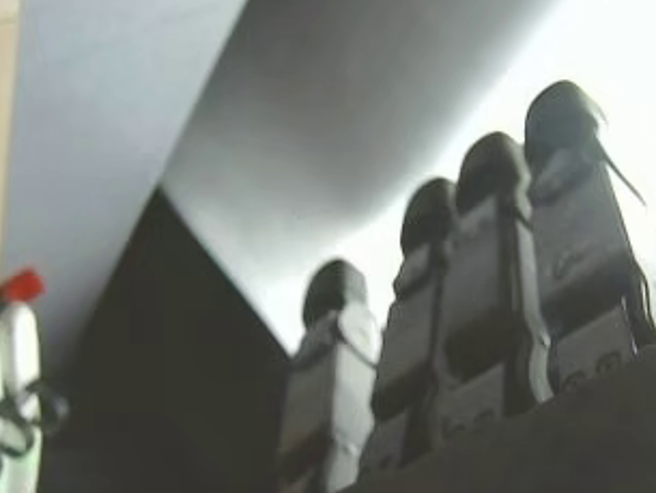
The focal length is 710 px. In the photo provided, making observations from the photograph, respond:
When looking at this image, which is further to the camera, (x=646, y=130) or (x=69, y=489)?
(x=69, y=489)

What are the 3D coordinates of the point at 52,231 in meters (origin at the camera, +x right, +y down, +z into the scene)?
(-0.154, -0.008, 0.405)

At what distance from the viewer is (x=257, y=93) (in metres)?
0.478

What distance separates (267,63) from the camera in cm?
46.3

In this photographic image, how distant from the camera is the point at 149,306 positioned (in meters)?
0.717

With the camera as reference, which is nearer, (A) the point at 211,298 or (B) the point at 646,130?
(B) the point at 646,130

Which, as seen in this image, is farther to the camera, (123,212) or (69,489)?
(69,489)

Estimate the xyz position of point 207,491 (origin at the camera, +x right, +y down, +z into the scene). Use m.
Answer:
(-0.144, 0.292, 0.818)

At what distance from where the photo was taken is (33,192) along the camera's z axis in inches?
13.59

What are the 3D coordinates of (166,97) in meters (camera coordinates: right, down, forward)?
(-0.077, -0.070, 0.355)

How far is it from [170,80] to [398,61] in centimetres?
14.3

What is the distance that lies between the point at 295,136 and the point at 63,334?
0.319 m

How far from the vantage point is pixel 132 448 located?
2.665 ft

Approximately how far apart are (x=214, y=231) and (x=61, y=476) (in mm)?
403

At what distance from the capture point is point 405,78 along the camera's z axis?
427 mm

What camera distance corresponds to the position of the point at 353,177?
0.477 metres

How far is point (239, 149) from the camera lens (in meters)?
0.508

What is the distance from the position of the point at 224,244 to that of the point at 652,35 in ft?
1.096

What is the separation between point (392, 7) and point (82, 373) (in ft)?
1.965

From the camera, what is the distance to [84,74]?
0.931 ft

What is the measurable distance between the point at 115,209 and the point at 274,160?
4.48 inches
